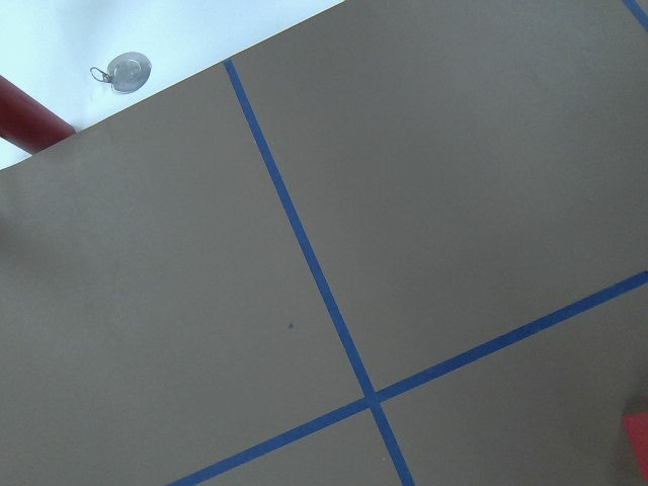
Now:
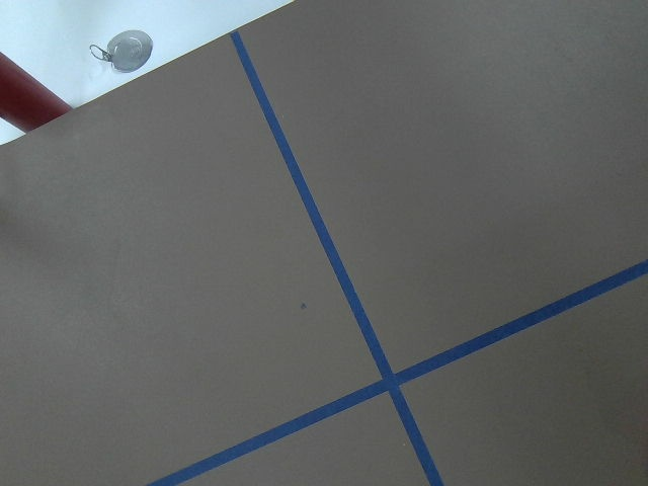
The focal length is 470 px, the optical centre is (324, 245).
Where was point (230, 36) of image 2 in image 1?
[223, 64]
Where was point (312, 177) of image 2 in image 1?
[300, 202]
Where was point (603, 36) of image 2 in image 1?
[579, 68]
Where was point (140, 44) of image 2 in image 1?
[138, 65]
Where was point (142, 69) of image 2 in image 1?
[140, 92]
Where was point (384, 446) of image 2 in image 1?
[365, 460]
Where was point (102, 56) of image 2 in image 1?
[102, 77]
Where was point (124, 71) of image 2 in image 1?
[123, 92]
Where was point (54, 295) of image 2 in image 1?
[55, 313]
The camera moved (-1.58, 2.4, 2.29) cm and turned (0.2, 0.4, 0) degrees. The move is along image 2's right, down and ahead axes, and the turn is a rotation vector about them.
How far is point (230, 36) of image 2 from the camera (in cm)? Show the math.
In image 1: (223, 64)
Lens distortion: small
Without the rotation = (223, 64) rotated by (-0.2, -0.4, 0) degrees = (220, 66)
Disparity in y = 66 − 36 = 30 px
Pixels from centre = 66 − 245 = -179 px
Depth = (focal length × move down − pixels from centre × move ahead) / disparity = (470 × 2.4 − (-179) × 2.29) / 30 = (1128 − (-409.91)) / 30 = 1537.91 / 30 = 51.3 cm
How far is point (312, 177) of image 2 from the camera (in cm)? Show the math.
In image 1: (300, 202)
Lens distortion: small
Without the rotation = (300, 202) rotated by (-0.2, -0.4, 0) degrees = (297, 204)
Disparity in y = 204 − 177 = 27 px
Pixels from centre = 204 − 245 = -41 px
Depth = (focal length × move down − pixels from centre × move ahead) / disparity = (470 × 2.4 − (-41) × 2.29) / 27 = (1128 − (-93.89)) / 27 = 1221.89 / 27 = 45.3 cm
